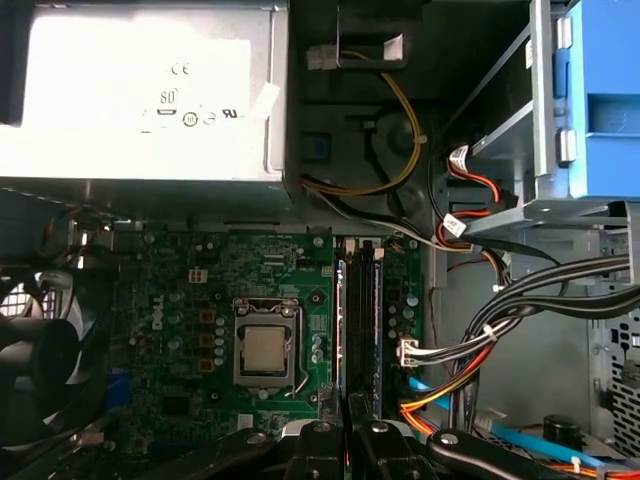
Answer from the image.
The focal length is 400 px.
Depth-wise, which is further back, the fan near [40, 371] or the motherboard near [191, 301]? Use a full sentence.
Of the fan near [40, 371] and the motherboard near [191, 301], the one sitting further away is the motherboard.
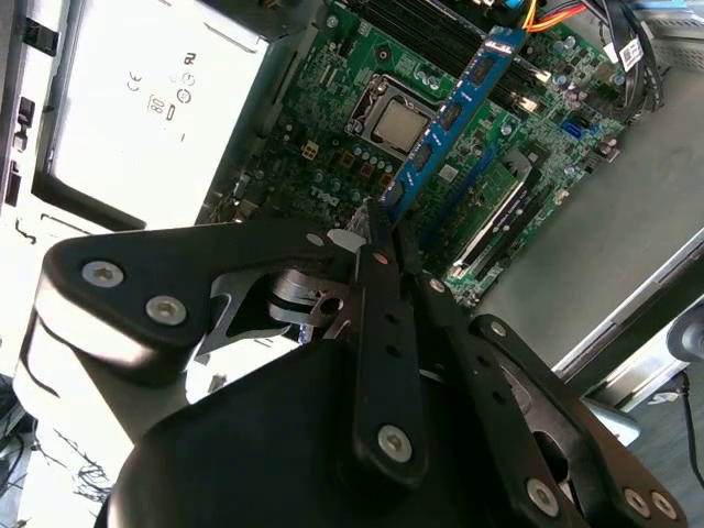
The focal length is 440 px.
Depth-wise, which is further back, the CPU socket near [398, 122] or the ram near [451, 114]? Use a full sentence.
Of the CPU socket near [398, 122] and the ram near [451, 114], the one sitting further away is the CPU socket.
